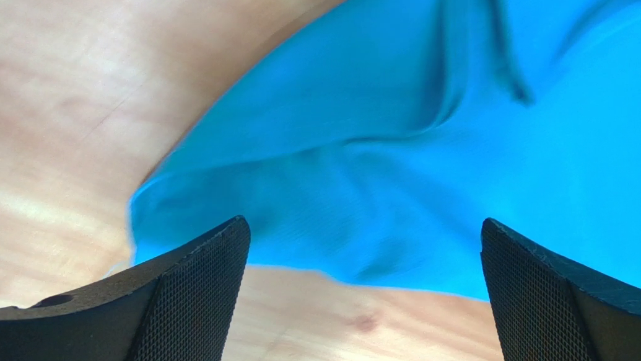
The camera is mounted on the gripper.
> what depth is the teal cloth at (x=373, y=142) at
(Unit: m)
0.172
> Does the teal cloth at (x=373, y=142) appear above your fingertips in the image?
yes
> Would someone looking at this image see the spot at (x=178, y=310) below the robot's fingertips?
yes
